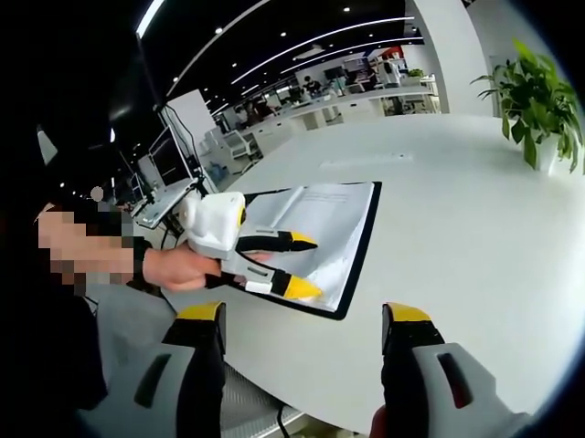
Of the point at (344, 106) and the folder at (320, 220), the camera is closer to the folder at (320, 220).
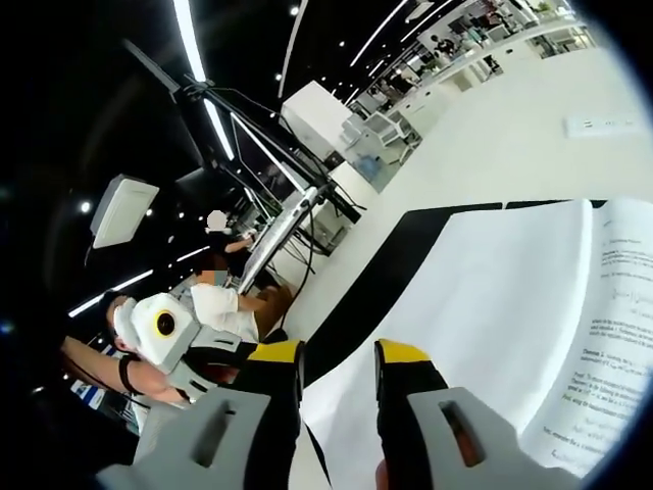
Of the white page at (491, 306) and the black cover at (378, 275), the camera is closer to the white page.
